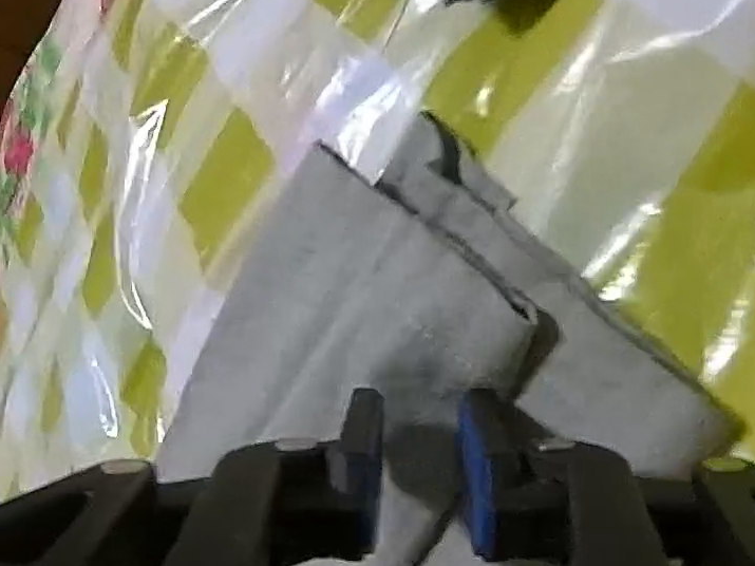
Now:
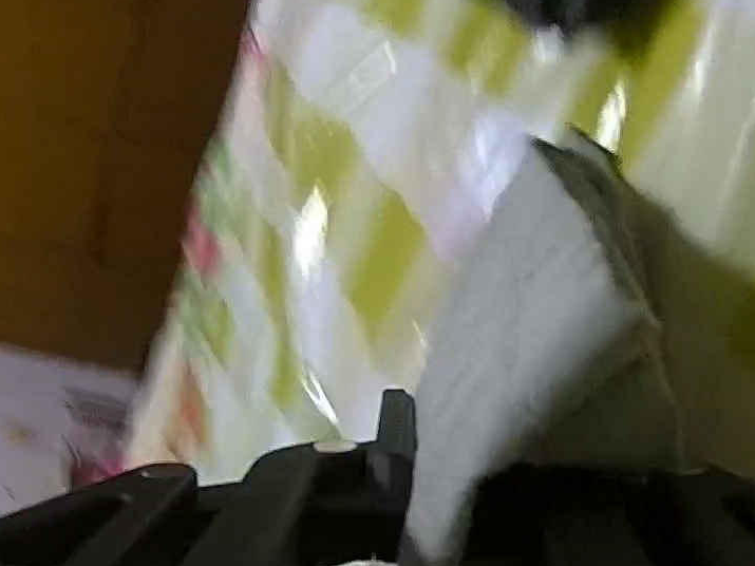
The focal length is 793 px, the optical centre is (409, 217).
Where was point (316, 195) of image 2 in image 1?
[160, 107]
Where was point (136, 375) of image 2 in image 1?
out of view
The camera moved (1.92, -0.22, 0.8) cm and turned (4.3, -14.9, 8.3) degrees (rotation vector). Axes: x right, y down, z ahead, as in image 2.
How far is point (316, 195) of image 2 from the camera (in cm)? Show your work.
In image 1: (160, 107)
Lens distortion: too large to triangulate
Estimated depth ≈ 40.5 cm
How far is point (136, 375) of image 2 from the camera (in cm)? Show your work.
In image 1: out of view, so can't triangulate
Estimated depth ≈ 260.4 cm
